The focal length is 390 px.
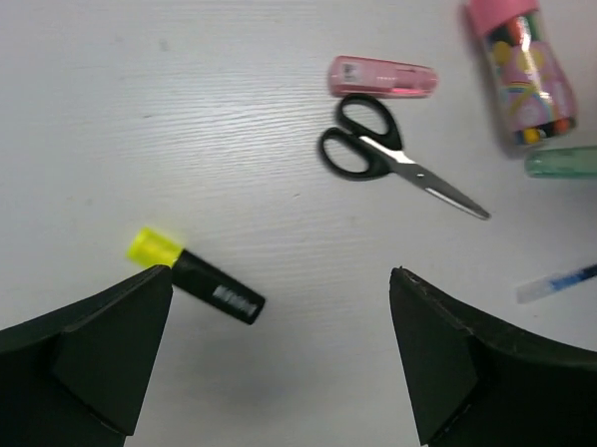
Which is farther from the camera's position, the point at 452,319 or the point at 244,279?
the point at 244,279

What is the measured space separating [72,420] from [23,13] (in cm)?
30.0

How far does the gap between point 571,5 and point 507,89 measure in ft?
0.391

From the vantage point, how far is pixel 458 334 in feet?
0.285

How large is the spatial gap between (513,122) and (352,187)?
0.431 feet

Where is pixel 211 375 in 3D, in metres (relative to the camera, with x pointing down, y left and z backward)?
(0.117, 0.067, -0.296)

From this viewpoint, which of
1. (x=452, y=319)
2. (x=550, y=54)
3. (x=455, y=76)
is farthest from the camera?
(x=455, y=76)

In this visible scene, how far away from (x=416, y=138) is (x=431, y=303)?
0.239m

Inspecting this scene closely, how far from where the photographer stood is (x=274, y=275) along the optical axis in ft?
0.991

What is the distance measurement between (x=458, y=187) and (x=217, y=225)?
7.82 inches

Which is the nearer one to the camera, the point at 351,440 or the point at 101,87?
the point at 101,87

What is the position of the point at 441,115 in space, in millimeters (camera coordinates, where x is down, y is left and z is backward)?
(-88, -117, -321)

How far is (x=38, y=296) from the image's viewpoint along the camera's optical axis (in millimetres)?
275

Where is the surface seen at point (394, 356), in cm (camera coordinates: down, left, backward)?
(10.9, -7.9, -32.0)

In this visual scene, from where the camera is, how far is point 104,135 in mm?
280

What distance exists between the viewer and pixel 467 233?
327 mm

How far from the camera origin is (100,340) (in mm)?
95

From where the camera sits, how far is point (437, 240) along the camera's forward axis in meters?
0.323

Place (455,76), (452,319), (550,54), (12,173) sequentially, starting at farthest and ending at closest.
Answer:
(455,76)
(550,54)
(12,173)
(452,319)

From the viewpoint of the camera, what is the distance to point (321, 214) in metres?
0.307

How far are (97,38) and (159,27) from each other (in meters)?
0.044

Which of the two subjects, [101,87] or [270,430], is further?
[270,430]

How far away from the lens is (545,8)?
0.334 metres
